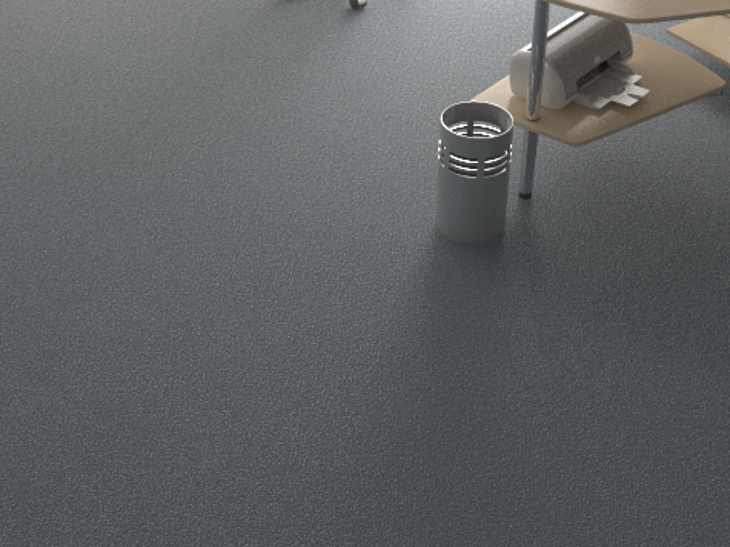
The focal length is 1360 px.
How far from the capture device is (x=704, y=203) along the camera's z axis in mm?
4164

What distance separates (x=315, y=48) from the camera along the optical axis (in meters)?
4.94

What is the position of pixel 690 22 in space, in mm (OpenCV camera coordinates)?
(1183, -912, 4857)

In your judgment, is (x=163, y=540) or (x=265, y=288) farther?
(x=265, y=288)

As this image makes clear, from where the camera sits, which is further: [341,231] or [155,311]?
[341,231]

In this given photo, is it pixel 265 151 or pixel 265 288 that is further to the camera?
pixel 265 151

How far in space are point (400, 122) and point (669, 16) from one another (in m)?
1.20

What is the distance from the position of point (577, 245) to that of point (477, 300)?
0.41 meters

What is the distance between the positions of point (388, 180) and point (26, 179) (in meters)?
1.10

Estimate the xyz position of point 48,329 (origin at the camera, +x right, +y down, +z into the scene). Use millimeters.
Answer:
(-830, 146, 3662)

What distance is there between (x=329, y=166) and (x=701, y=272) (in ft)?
3.97

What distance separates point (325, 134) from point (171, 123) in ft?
1.66

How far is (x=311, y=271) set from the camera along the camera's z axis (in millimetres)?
3872

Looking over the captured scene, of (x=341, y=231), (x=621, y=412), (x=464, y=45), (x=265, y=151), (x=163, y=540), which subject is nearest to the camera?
(x=163, y=540)

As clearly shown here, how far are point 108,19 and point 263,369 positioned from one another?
2.08 m

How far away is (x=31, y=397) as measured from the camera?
3452mm

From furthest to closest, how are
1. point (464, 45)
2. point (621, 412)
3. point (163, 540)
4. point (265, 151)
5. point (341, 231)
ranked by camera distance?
point (464, 45) > point (265, 151) > point (341, 231) > point (621, 412) > point (163, 540)

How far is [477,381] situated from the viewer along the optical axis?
350 centimetres

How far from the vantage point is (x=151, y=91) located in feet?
15.3

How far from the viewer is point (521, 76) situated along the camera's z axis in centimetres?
405

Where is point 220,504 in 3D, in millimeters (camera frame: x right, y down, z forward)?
(-327, 527, 3165)

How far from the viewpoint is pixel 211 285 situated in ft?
12.5

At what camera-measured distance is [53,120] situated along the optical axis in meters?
4.51
